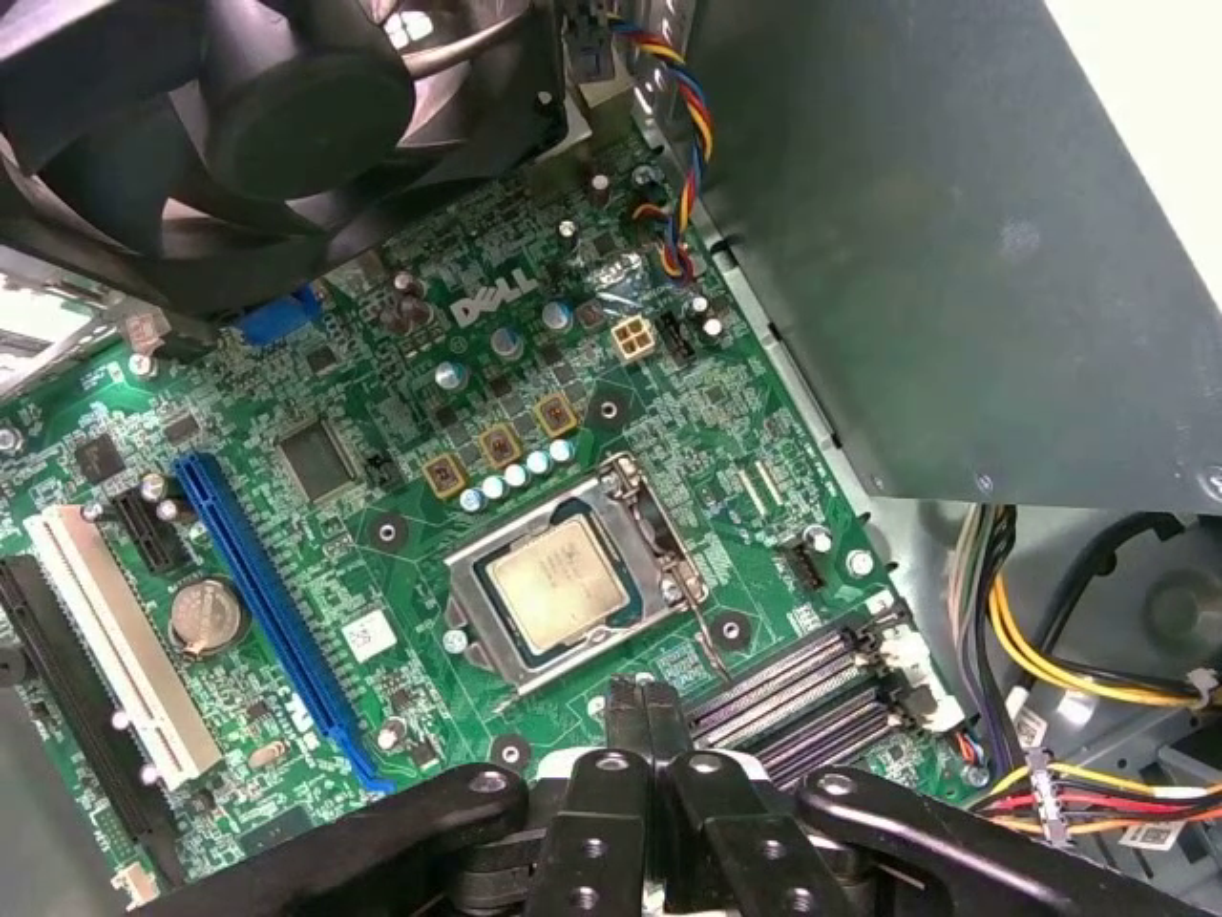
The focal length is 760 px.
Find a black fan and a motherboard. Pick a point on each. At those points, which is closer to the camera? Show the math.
Black fan: pixel (210, 151), depth ≈ 12.0 cm
Motherboard: pixel (329, 562), depth ≈ 22.6 cm
Depths: 12.0 < 22.6
Answer: black fan
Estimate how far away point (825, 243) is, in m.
0.17
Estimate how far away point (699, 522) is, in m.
0.23
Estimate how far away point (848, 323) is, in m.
0.19
